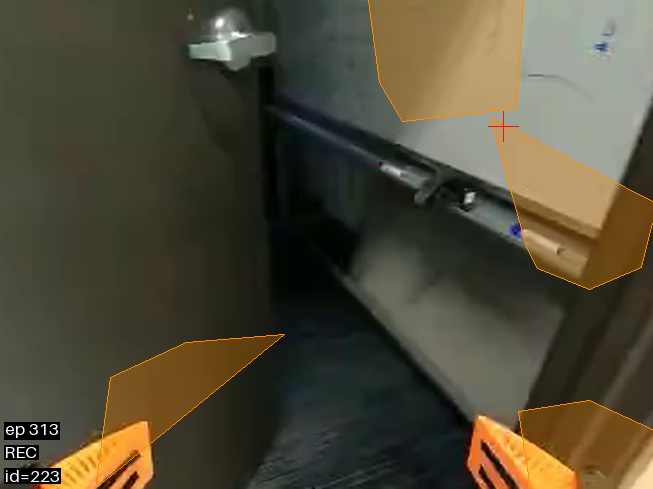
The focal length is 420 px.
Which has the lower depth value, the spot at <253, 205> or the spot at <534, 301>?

spot at <253, 205>

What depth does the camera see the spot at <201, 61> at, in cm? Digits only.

67.9

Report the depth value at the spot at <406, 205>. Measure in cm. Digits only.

157.0

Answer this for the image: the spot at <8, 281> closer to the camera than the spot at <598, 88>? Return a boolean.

true

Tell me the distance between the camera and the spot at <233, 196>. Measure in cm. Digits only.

80.5

